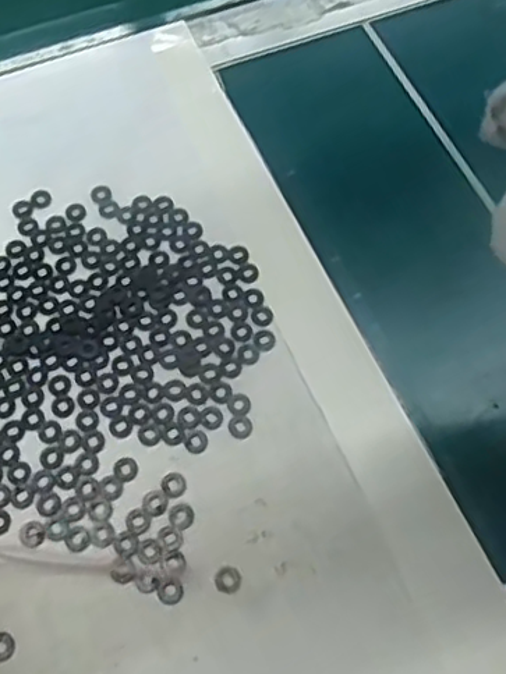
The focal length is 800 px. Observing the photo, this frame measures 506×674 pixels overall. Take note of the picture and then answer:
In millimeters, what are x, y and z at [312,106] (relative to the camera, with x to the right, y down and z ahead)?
(34, -130, 443)

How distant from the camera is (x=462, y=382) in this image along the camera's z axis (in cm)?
38.7

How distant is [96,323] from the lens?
382 millimetres

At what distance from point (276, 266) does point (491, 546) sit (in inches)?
6.20

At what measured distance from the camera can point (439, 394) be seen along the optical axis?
385 mm

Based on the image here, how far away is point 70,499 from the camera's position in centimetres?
35.2

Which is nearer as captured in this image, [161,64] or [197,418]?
[197,418]

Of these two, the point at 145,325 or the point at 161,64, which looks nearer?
the point at 145,325

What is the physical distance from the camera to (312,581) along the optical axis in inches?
13.58

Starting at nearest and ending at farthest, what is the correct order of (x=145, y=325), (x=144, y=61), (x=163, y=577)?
1. (x=163, y=577)
2. (x=145, y=325)
3. (x=144, y=61)

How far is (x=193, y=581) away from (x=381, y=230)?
0.628 ft

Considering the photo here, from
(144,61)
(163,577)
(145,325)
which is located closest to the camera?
(163,577)

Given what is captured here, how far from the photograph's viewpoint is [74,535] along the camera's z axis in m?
0.35

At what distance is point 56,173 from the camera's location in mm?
413

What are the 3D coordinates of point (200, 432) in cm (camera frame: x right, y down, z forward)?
(-2.4, 4.3, 36.7)

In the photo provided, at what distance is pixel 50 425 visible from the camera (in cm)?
36.3

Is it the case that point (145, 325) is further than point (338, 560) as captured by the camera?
Yes

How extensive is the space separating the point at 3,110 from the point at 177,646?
284mm

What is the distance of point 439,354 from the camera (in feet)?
1.28

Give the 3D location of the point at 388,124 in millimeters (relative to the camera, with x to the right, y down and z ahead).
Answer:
(75, -118, 440)

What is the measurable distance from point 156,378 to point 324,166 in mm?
148

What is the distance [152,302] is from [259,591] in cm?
13.9
